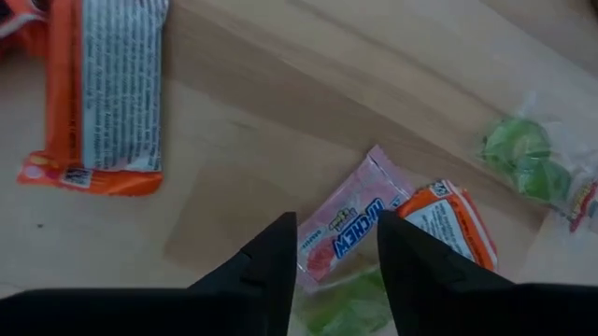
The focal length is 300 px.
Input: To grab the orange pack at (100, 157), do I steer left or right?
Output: Pretty sure it's left.
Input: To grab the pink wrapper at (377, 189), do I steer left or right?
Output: Pretty sure it's right.
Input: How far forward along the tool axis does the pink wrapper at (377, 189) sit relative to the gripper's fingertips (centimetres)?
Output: Still 2.4 centimetres.
